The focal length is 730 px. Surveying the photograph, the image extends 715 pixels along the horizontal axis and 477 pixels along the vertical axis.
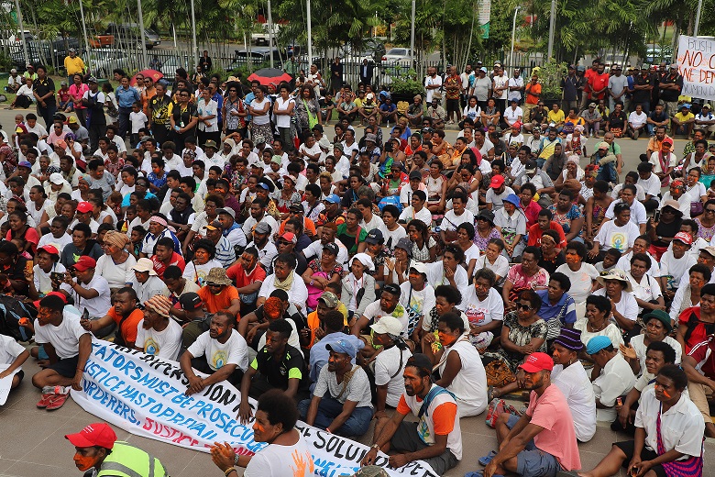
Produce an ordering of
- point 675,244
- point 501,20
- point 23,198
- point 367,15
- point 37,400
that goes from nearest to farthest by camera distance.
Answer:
1. point 37,400
2. point 675,244
3. point 23,198
4. point 367,15
5. point 501,20

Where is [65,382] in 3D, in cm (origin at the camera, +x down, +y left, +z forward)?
(141, 288, 718)

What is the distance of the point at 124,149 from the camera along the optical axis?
14.4 meters

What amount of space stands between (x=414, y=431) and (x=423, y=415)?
29 centimetres

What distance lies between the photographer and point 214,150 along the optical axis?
44.3 feet

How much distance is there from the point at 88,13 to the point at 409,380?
27470mm

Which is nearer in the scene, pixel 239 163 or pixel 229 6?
pixel 239 163

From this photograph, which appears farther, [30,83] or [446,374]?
[30,83]

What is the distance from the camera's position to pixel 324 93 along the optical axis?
20.9m

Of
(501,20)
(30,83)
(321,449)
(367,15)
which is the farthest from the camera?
(501,20)

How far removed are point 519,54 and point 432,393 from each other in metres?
25.1

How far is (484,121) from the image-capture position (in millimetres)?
17422

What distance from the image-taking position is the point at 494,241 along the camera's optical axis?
8672mm

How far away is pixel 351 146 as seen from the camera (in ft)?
47.9

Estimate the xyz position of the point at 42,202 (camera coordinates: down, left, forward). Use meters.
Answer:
(-0.56, 4.84, 11.18)

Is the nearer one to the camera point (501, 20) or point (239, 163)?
point (239, 163)

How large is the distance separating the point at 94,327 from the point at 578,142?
10676 mm

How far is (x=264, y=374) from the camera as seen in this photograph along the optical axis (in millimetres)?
6645

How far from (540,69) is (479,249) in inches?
480

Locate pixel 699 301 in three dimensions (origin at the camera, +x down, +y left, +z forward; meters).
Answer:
(0.65, -3.53, 7.50)

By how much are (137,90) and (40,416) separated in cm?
1065

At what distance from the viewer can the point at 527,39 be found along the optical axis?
107 ft

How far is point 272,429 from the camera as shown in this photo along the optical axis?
15.4 ft
